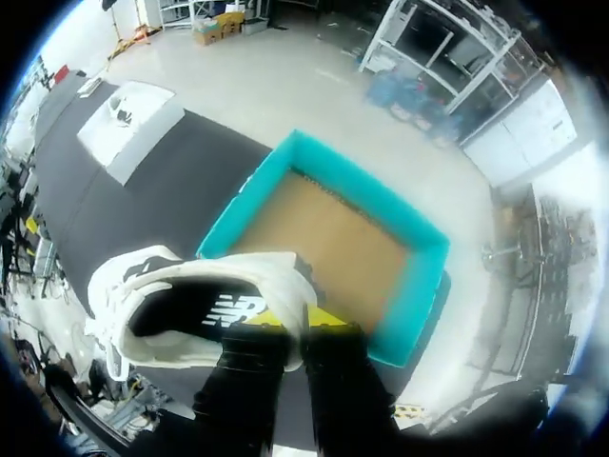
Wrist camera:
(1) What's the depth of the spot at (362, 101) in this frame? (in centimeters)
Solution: Roughly 167.5 cm from the viewpoint.
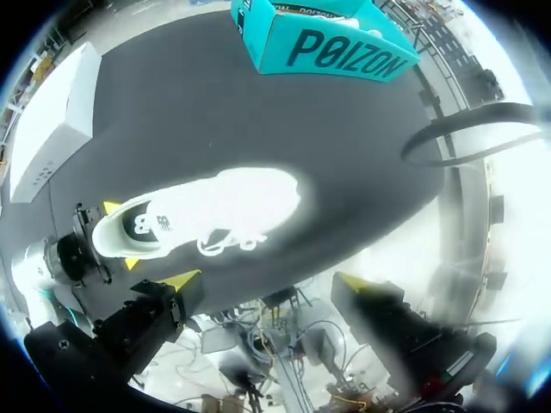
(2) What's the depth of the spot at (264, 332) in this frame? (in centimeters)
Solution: Roughly 89.4 cm from the viewpoint.
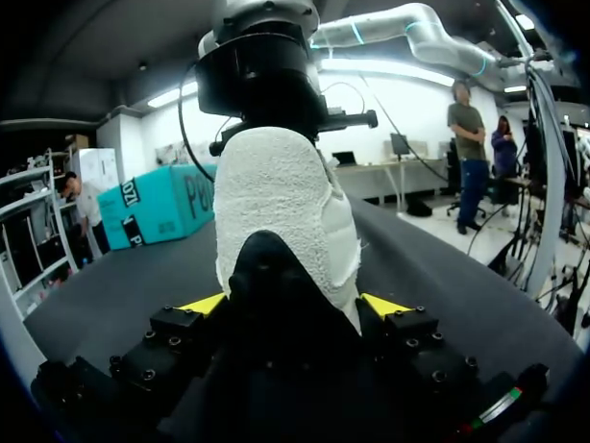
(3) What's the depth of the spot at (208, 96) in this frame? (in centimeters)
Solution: Roughly 9.6 cm from the viewpoint.
